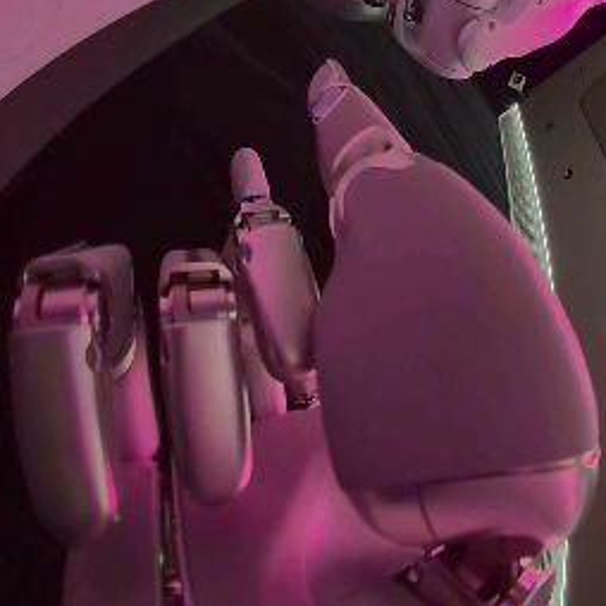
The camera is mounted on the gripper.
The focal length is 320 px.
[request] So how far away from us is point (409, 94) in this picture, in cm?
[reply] approx. 127.8 cm
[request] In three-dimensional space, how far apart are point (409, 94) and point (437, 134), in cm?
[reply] approx. 22.3 cm
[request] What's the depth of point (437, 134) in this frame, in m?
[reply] approx. 1.364 m
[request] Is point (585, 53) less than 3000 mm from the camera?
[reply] yes
